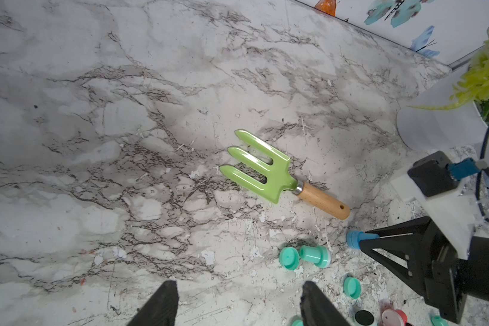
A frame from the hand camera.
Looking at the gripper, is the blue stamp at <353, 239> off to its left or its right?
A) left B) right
B

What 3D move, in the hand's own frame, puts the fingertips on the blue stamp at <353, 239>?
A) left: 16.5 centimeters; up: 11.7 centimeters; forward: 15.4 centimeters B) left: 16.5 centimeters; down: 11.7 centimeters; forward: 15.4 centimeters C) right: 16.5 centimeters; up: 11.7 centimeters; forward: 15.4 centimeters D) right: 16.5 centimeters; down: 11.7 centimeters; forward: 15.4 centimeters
D

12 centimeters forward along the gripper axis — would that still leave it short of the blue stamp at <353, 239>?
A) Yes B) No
A

